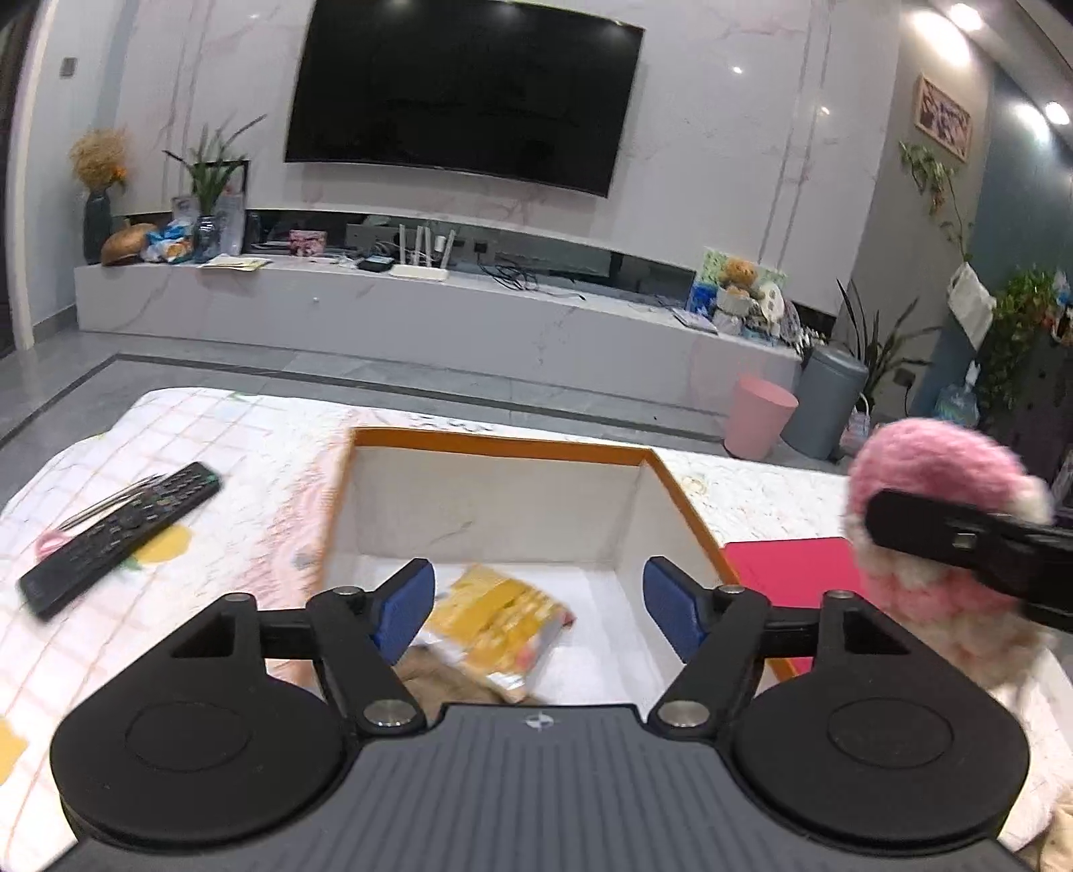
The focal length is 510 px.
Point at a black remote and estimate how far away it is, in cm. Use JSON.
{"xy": [121, 537], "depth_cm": 29.2}
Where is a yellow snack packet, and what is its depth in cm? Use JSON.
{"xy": [493, 621], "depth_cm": 27.6}
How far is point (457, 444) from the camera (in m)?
0.33
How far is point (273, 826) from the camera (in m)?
0.04
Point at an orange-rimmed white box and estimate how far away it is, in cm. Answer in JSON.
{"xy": [500, 447], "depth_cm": 34.1}
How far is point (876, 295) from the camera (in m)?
1.90
